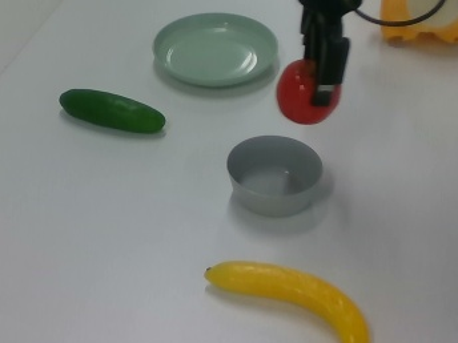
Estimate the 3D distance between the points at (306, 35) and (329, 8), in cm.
9.1
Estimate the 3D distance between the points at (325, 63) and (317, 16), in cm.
6.9
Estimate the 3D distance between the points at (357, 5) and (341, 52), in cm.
5.8
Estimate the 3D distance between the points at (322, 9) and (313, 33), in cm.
3.9
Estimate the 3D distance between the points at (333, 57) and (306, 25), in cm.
8.5
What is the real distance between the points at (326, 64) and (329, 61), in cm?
0.4
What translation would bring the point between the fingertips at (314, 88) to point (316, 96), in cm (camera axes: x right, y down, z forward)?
-0.9, 1.0, -4.2
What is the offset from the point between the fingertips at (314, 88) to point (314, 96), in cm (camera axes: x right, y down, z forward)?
-1.0, 1.0, -4.2
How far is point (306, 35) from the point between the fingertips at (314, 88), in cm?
6.8
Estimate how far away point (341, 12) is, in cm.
90.6
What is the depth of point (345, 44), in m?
0.896
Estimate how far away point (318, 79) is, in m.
0.927
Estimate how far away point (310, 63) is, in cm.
102.6
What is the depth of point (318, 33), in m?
0.939
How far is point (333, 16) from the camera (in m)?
0.909
